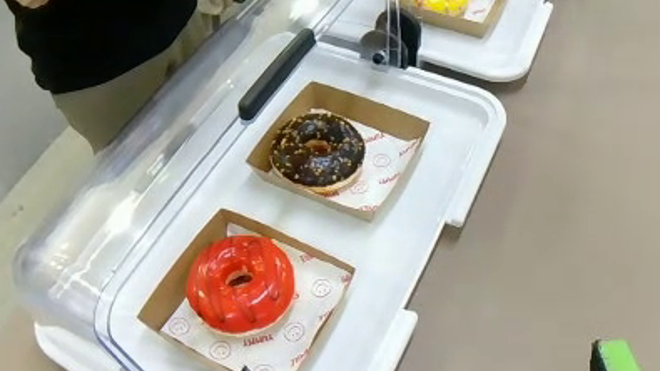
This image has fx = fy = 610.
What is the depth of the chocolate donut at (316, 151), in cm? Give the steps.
Real span ≈ 9.3 cm
Opposite edges: (278, 130), (359, 170)
Span in the image = √((359 − 278)² + (170 − 130)²) = 90 px
Depth = focal length × real span / span in the image = 610 × 9.3 / 90 = 63.0 cm
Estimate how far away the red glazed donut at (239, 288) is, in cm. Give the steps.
Real span ≈ 8.9 cm
Opposite edges: (187, 285), (293, 285)
Span in the image = 293 − 187 = 106 px
Depth = focal length × real span / span in the image = 610 × 8.9 / 106 = 51.2 cm
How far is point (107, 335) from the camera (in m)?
0.34
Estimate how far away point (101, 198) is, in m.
0.37
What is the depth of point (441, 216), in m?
0.56
